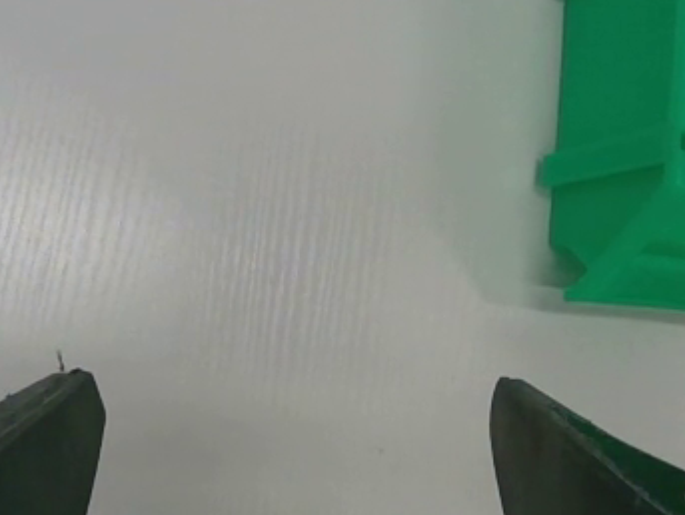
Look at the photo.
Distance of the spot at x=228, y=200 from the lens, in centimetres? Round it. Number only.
29
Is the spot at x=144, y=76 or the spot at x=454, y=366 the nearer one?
spot at x=144, y=76
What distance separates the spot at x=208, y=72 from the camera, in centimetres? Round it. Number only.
29
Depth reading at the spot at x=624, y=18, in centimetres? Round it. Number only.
32
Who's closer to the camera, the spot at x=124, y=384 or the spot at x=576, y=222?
spot at x=124, y=384
